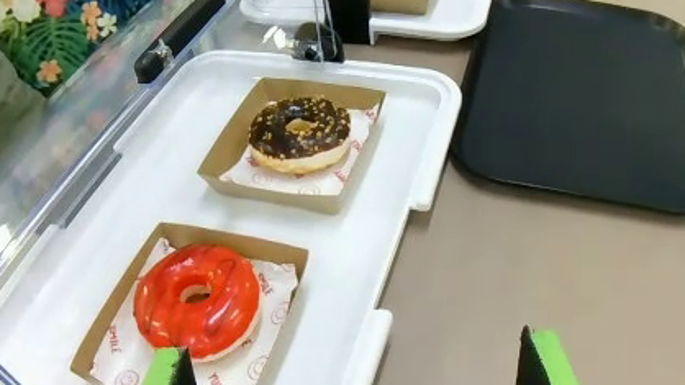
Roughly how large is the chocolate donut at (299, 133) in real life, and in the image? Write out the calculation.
Actual span ≈ 9.0 cm
Opposite edges: (249, 135), (349, 135)
Apparent span = 349 − 249 = 100 px
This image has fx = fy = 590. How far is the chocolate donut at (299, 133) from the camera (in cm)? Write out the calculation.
Depth = focal length × actual span / apparent span = 590 × 9.0 / 100 = 53.1 cm
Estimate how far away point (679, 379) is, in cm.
34.8
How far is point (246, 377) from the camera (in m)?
0.39
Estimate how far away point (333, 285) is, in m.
0.44
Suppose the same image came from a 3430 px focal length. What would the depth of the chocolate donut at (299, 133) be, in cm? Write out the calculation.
Depth = focal length × actual span / apparent span = 3430 × 9.0 / 100 = 308.7 cm
